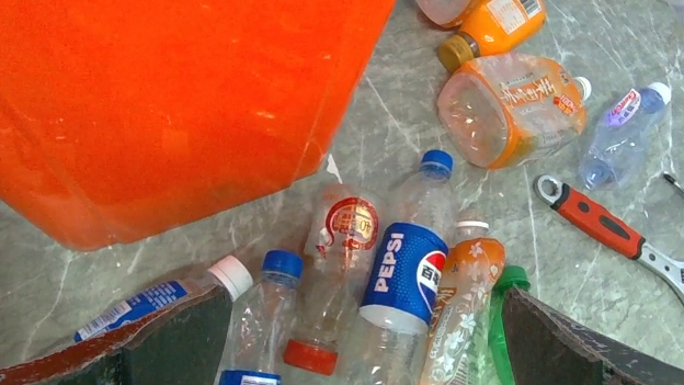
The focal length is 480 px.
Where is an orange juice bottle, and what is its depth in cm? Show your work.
Pixel: (505, 20)
Edge pixels: (476, 8), (507, 52)
Size in pixels = √((507 - 476)² + (52 - 8)²) = 54 px
Actual size ≈ 5.7 cm
Depth = focal length × actual size / size in pixels = 480 × 5.7 / 54 = 50.7 cm
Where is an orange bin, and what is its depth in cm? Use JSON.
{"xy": [134, 97], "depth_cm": 22.8}
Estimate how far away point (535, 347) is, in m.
0.116
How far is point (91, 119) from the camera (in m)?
0.228
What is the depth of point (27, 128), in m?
0.215
